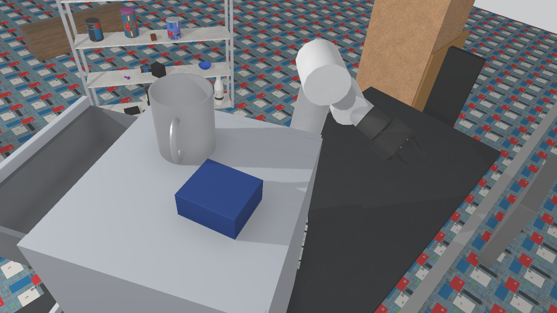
1. The spot at <300, 261> and the box at <219, 198>: which of them is farther from the lens?
1. the box at <219, 198> 2. the spot at <300, 261>
2
2. what depth is the mug at <183, 118> at
1. 0.53 metres 2. 0.31 metres
1
3. Who is nearer to the camera, the spot at <291, 127> or the spot at <425, 41>?
1. the spot at <425, 41> 2. the spot at <291, 127>
2
4. Give me the direct distance from the spot at <291, 127> to the box at <219, 198>.
1. 0.69 metres 2. 0.24 metres 3. 0.14 metres 4. 0.41 metres
4
5. How much farther from the camera is the spot at <53, 311> than the spot at <297, 160>?
1. 0.28 metres 2. 0.18 metres
2
6. Depth order question: does the spot at <475, 146> come after the spot at <304, 238> going away from the camera?
1. No 2. Yes
2
